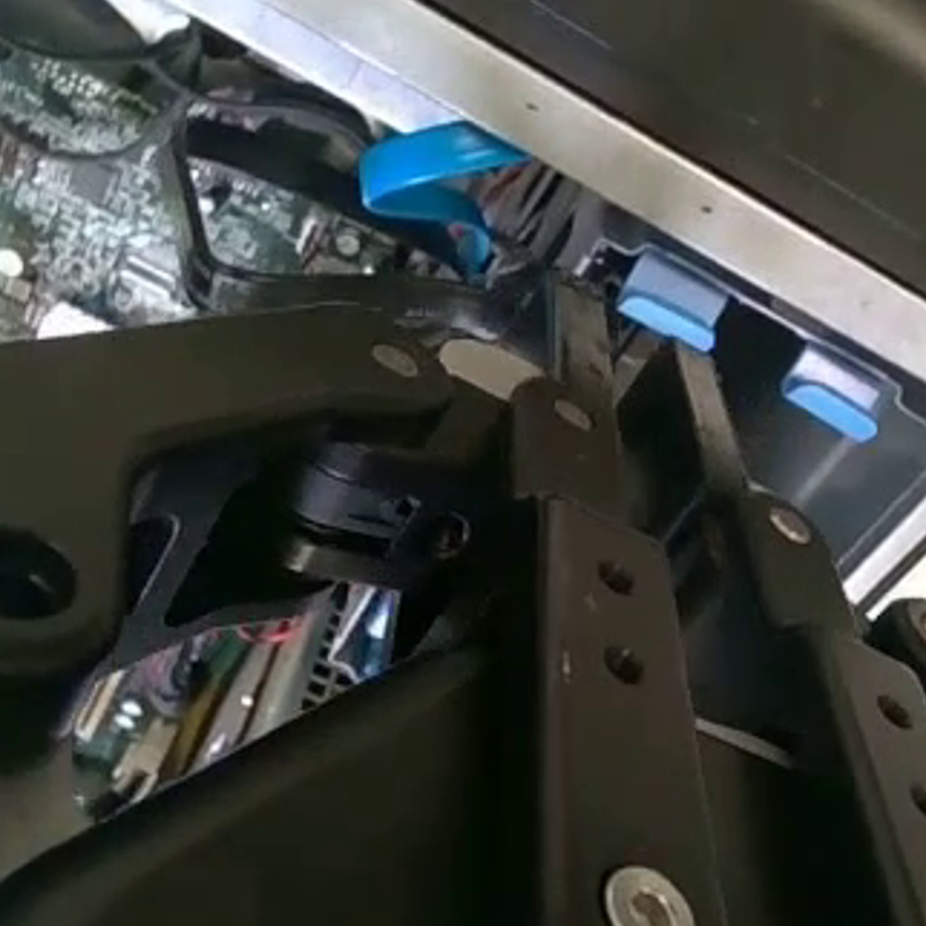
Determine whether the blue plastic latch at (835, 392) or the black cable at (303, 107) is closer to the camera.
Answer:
the blue plastic latch
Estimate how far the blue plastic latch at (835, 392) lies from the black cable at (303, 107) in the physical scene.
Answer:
7.2 inches
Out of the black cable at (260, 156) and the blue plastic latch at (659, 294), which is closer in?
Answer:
the blue plastic latch
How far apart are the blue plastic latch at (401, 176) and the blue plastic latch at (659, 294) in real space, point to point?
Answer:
1.7 inches
